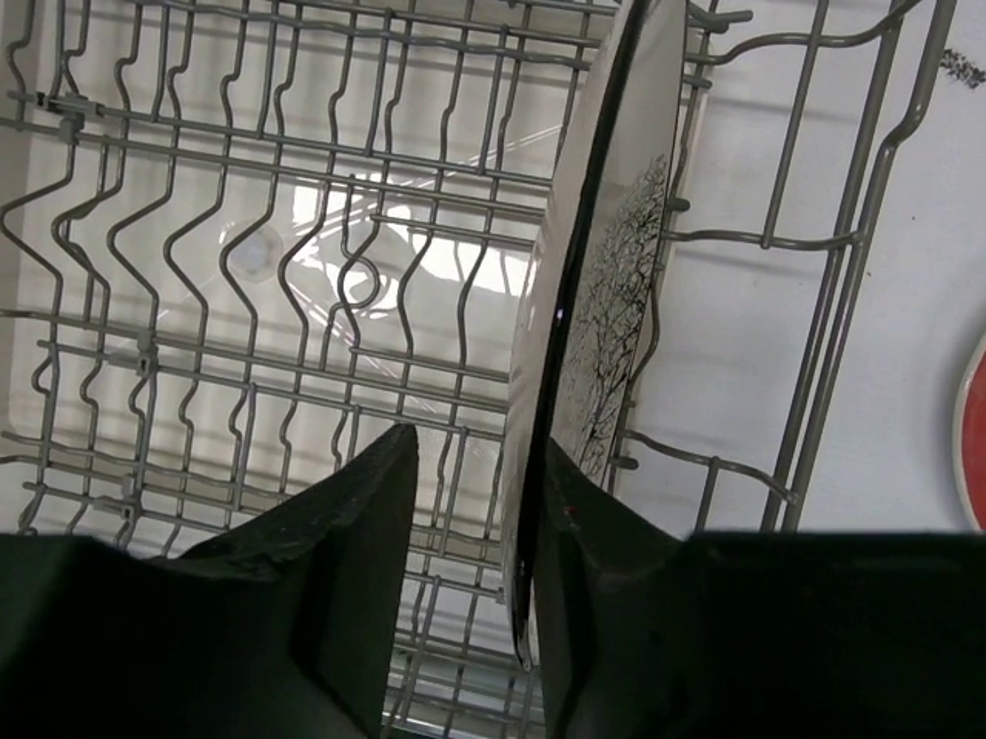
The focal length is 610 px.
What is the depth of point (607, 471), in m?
0.350
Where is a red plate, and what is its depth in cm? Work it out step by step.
Location: (971, 408)
Endpoints: (969, 364), (969, 518)
Size in pixels = 518 - 364 = 154 px
Real size ≈ 8.3 cm
Depth = focal length × real size / size in pixels = 610 × 8.3 / 154 = 32.9 cm
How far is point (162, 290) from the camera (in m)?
0.335
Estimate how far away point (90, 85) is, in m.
0.323
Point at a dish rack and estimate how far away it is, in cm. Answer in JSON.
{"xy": [271, 208], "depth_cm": 32.6}
